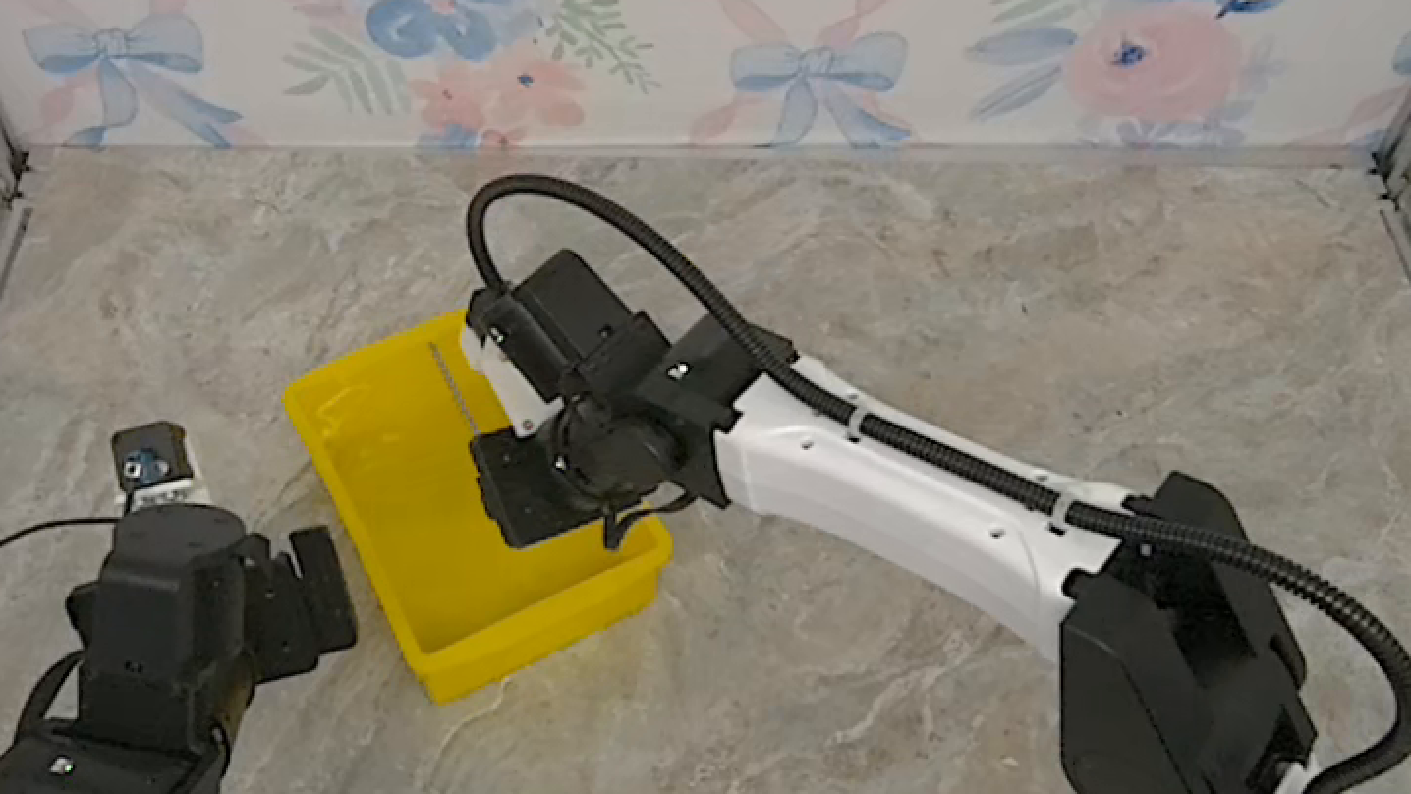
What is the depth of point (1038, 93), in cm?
121.5
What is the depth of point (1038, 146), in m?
1.26
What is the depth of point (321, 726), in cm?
92.2
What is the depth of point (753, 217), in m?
1.19
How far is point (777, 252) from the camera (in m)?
1.17
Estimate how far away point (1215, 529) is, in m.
0.57
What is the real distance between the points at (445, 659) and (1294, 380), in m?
0.66
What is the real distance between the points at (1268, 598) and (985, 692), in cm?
37.7
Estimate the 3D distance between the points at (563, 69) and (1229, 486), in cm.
59.4
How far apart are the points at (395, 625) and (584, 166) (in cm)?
47.0
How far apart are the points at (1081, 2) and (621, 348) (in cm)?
61.2
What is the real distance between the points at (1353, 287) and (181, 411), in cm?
89.9
